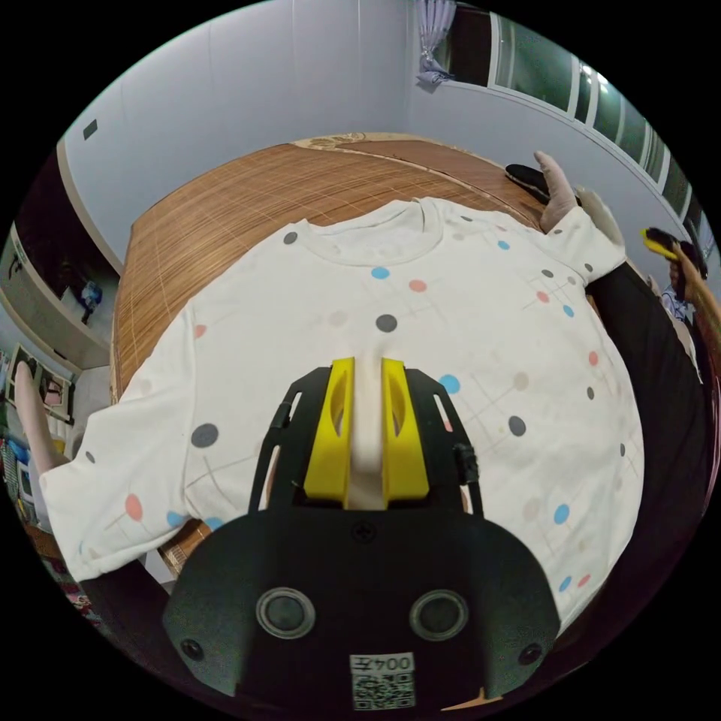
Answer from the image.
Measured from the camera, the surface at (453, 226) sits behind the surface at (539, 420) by 13.7cm.
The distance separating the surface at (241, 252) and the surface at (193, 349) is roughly 18.0cm.
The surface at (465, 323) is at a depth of 21.4cm.
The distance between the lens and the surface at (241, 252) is 27.1cm.
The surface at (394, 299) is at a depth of 22.6cm.
